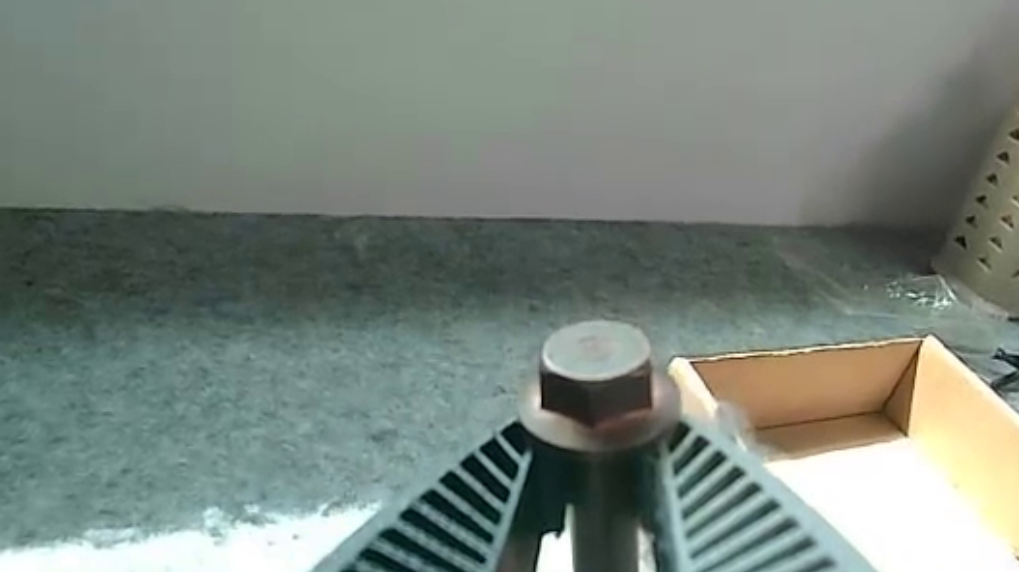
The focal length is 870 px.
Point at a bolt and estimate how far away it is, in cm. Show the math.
Location: (598, 377)
Opposite edges: (540, 373), (652, 373)
Span in the image = 652 - 540 = 112 px
Actual span ~ 1.5 cm
Distance from the camera = focal length * actual span / span in the image = 870 * 1.5 / 112 = 11.7 cm
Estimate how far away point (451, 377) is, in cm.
38.8
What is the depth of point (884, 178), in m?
0.623
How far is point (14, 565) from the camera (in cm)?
26.5
